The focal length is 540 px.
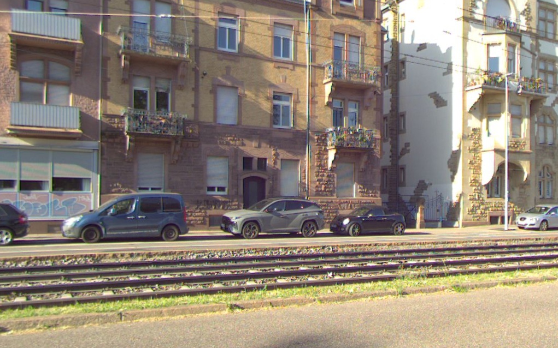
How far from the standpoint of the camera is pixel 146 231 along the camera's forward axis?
20.8 metres

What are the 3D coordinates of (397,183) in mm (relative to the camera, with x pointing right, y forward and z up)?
(8627, 38581, -643)

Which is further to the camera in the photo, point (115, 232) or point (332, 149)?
point (332, 149)

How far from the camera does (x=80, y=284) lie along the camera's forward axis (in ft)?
31.6

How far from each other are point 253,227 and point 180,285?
12.5m

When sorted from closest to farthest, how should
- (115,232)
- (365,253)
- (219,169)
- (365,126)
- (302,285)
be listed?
(302,285) < (365,253) < (115,232) < (219,169) < (365,126)

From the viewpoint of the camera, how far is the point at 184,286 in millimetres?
9842

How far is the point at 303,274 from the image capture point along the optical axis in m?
11.0

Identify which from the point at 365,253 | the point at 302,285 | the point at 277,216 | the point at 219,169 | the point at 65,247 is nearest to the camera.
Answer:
the point at 302,285

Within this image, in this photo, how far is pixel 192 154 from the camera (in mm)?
26365

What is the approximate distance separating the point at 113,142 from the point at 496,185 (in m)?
23.6

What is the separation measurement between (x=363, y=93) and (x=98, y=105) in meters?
13.5

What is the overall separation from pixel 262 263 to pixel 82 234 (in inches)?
384

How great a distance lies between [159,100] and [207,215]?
769cm

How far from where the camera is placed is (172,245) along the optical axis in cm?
1643

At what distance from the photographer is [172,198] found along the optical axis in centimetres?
2105

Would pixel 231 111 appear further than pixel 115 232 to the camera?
Yes

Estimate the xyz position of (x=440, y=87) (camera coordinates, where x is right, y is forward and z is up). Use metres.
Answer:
(10.53, 34.30, 5.44)

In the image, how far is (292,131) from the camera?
93.5ft

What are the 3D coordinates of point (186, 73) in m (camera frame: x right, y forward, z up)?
(-4.25, 26.31, 4.53)

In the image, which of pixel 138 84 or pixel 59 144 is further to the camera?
pixel 138 84

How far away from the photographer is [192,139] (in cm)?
2629

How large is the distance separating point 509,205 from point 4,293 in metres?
31.9
